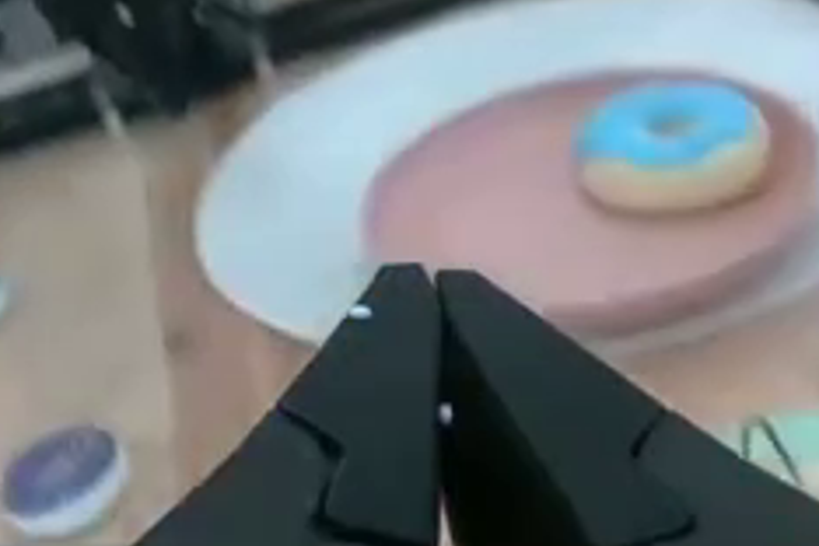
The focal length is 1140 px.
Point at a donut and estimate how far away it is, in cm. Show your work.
Pixel: (673, 145)
Edges: (579, 147), (768, 147)
Span in the image = 768 − 579 = 189 px
Physical span ≈ 7.7 cm
Depth = focal length × physical span / span in the image = 1140 × 7.7 / 189 = 46.4 cm
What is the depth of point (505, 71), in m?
0.66
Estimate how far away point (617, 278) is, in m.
0.45
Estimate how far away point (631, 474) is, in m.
0.07
